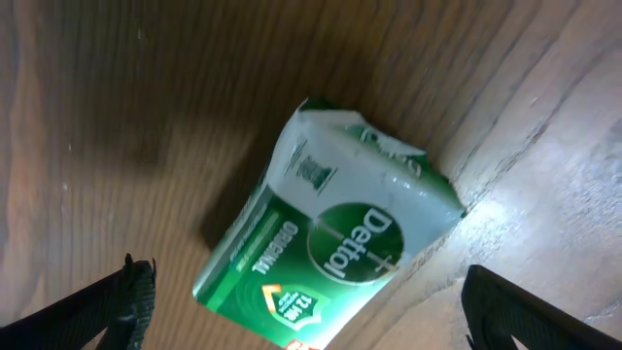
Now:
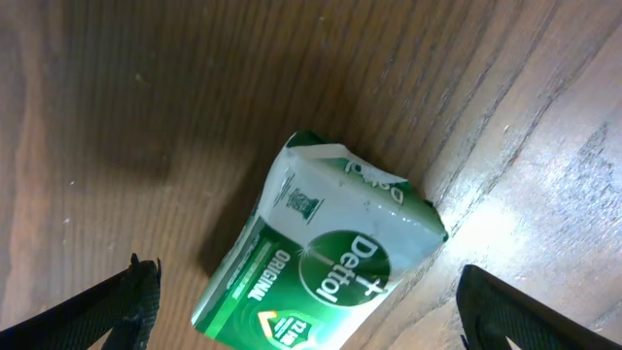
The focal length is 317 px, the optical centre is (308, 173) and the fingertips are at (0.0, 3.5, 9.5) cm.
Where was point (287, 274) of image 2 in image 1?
[294, 248]
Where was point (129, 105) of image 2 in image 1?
[130, 67]
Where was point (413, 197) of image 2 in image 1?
[430, 171]
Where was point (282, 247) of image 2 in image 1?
[290, 218]
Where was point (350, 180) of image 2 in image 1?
[366, 149]
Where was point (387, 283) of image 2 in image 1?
[399, 260]
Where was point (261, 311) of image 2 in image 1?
[266, 285]
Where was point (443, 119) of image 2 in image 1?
[465, 90]
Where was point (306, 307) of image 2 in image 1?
[313, 282]
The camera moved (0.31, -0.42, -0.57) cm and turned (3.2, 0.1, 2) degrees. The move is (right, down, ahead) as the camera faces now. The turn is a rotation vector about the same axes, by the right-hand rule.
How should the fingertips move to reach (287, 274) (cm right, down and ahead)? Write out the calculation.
Same point in image 1: (294, 248)
Lens distortion: small
Without the rotation = (294, 248) rotated by (-3.2, -0.1, -2) degrees = (296, 267)
Parallax in x = 296 - 287 = 9 px, too small to triangulate
Depth ≈ 10.0 cm
Right of the camera = (x - centre x) * depth / focal length = (287 - 308) * 10.0 / 317 = -0.7 cm
Down from the camera = (y - centre y) * depth / focal length = (274 - 173) * 10.0 / 317 = 3.2 cm
From the fingertips = (right, down, depth) - fingertips = (-0.7, 3.2, 10.0) - (0.0, 3.5, 9.5) = (-0.7, -0.3, 0.5) cm
Between the fingers? maybe
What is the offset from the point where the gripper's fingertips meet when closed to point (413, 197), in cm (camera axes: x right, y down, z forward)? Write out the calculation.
Same point in image 1: (430, 171)
Lens distortion: small
Without the rotation = (430, 171) rotated by (-3.2, -0.1, -2) degrees = (430, 184)
Parallax in x = 430 - 413 = 17 px
Pixels from centre = 430 - 308 = 122 px
Depth = (focal length * move right - pixels from centre * move ahead) / parallax = (317 * 0.31 - 122 * (-0.57)) / 17 = (98.27 - (-69.54)) / 17 = 167.81 / 17 = 9.9 cm
Right of the camera = (x - centre x) * depth / focal length = (413 - 308) * 9.9 / 317 = 3.3 cm
Down from the camera = (y - centre y) * depth / focal length = (197 - 173) * 9.9 / 317 = 0.7 cm
From the fingertips = (right, down, depth) - fingertips = (3.3, 0.7, 9.9) - (0.0, 3.5, 9.5) = (3.3, -2.8, 0.4) cm
Between the fingers? no
